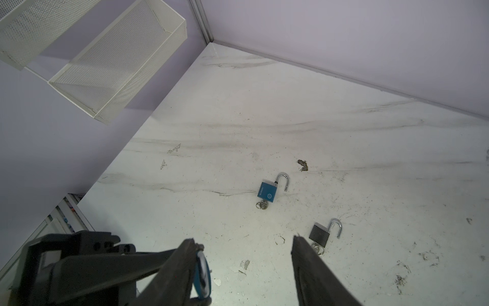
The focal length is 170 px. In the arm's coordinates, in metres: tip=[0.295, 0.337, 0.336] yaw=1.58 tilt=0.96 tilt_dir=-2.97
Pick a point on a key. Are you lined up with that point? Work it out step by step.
Key: pixel (262, 205)
Spot straight below the gripper: (273, 243)
Offset right in the image: about -0.017 m
Offset up in the image: about 0.074 m
Image right, in the arm's axes = (cos(yaw), sin(yaw)) = (cos(1.58), sin(1.58)) = (-0.009, 1.000)
Image up, in the arm's axes = (-sin(yaw), cos(yaw)) = (-1.000, -0.009)
Move = offset right * image right + offset up * image up = -0.017 * (-0.009, 1.000) + 0.074 * (-1.000, -0.009) = (-0.074, -0.018) m
Goal = tip + move = (0.295, 0.337) + (-0.074, -0.018) = (0.221, 0.319) m
Length of the move = sqrt((-0.074)^2 + (-0.018)^2) = 0.076 m
Lined up (within 0.02 m)? 0.076 >= 0.02, so no
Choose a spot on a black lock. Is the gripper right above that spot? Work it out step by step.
Black lock: pixel (319, 234)
Spot straight below the gripper: (273, 243)
Offset right in the image: about 0.093 m
Offset up in the image: about 0.014 m
Image right, in the arm's axes = (cos(yaw), sin(yaw)) = (cos(1.58), sin(1.58)) = (-0.009, 1.000)
Image up, in the arm's axes = (-sin(yaw), cos(yaw)) = (-1.000, -0.009)
Move = offset right * image right + offset up * image up = 0.093 * (-0.009, 1.000) + 0.014 * (-1.000, -0.009) = (-0.015, 0.093) m
Goal = tip + move = (0.295, 0.337) + (-0.015, 0.093) = (0.280, 0.430) m
Length of the move = sqrt((-0.015)^2 + 0.093^2) = 0.094 m
Lined up (within 0.02 m)? 0.094 >= 0.02, so no
